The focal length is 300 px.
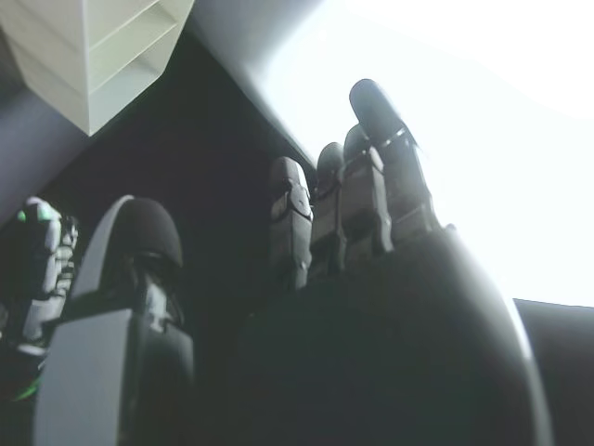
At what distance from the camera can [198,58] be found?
0.729 m

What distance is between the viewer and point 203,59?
0.729m

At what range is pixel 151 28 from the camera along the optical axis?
29.5 centimetres

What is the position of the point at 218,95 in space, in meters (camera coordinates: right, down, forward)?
(-0.240, -0.345, 0.741)

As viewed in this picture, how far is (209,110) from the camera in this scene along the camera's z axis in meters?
0.748

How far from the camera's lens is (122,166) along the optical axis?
2.556 ft

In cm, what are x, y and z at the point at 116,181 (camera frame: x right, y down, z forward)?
(-51.9, -14.4, 78.6)

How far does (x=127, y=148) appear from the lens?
0.771 m

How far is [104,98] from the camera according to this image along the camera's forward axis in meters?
0.369

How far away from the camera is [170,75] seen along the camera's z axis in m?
0.740

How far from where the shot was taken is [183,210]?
2.599 feet

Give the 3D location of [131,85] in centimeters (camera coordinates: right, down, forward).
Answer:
(-24.0, -19.5, 39.1)
